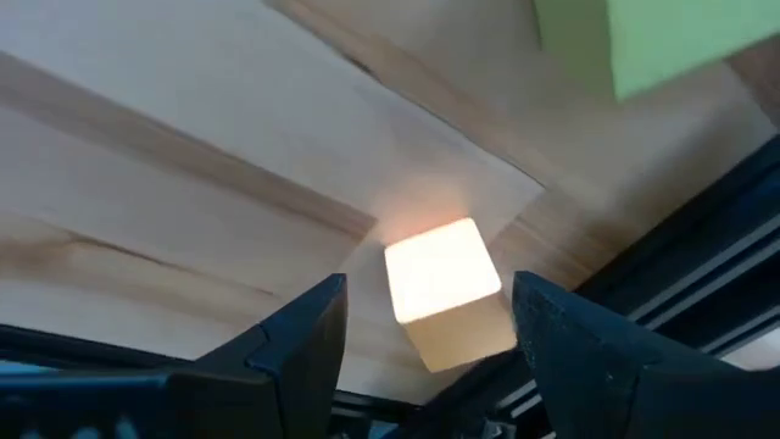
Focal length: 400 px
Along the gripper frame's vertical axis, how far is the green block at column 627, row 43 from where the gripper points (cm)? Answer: 6.0 cm up
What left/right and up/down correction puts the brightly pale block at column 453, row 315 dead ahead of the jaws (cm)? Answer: 0.4 cm to the right; 0.5 cm down
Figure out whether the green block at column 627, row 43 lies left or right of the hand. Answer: right
